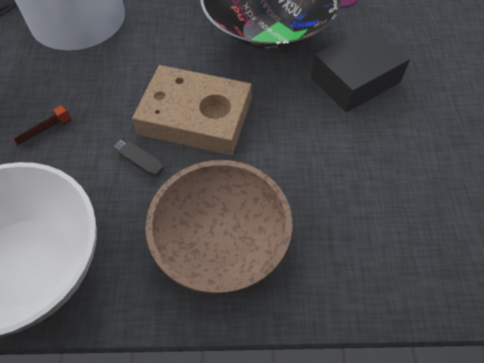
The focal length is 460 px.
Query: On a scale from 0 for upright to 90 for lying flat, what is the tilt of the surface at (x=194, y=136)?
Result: 1 deg
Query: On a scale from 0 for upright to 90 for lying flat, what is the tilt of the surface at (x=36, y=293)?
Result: 90 deg
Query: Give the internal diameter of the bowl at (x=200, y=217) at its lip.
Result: 83 mm
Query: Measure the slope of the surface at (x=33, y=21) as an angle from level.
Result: 89 deg
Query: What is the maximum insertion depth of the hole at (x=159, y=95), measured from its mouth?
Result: 4 mm
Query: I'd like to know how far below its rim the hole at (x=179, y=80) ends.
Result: 5 mm
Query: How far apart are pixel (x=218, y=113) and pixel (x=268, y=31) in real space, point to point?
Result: 102 mm
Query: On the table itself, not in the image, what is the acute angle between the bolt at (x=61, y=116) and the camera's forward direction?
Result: 50 deg
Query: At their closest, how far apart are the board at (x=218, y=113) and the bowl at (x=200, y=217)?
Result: 20 mm
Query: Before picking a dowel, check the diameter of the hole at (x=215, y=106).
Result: 24 mm
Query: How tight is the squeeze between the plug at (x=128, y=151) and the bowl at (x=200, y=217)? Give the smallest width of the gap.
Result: 24 mm
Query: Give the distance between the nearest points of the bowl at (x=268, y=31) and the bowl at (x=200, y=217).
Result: 98 mm
